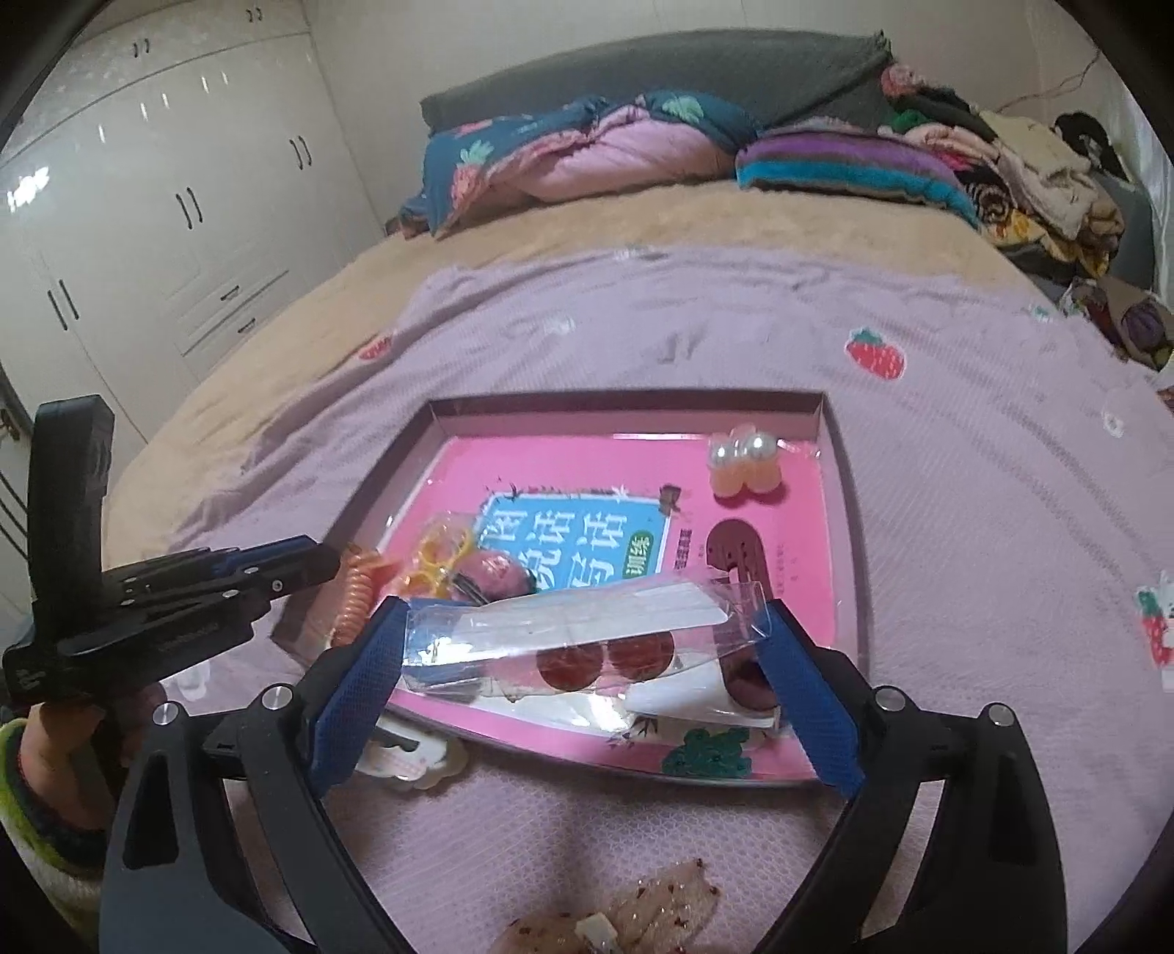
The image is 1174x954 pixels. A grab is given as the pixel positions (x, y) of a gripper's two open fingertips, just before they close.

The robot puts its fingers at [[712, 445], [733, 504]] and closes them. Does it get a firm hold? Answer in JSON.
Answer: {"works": true}

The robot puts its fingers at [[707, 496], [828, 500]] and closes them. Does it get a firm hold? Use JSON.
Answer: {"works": false, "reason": "slips"}

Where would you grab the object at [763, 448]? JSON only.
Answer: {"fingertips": [[684, 470], [801, 473]]}

